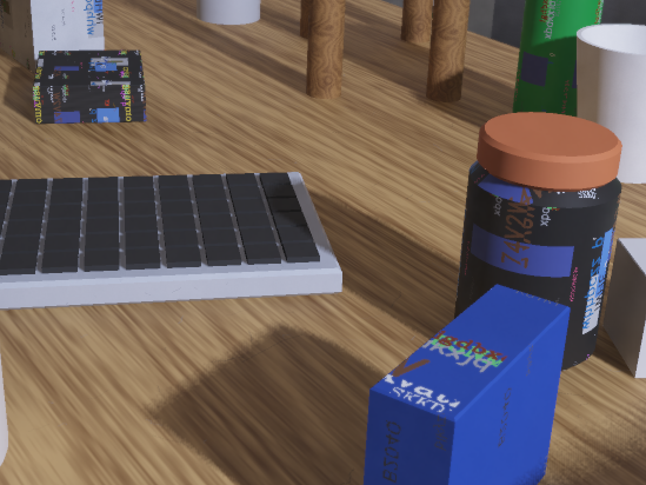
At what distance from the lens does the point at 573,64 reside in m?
0.74

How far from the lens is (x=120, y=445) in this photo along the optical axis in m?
0.41

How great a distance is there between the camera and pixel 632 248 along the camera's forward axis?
47.5cm

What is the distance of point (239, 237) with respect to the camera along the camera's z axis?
1.792 ft

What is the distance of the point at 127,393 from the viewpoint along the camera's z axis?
17.30 inches

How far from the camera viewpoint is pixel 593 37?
692 mm

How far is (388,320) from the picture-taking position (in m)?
0.50

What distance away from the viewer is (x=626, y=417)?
437 mm

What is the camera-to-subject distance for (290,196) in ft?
1.94

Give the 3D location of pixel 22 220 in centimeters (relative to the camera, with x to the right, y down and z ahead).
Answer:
(-15.1, -1.1, 54.9)

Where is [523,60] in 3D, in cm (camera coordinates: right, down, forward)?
(14.0, -12.8, 75.4)

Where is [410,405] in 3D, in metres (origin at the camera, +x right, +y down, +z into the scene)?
(0.025, 0.047, 0.312)
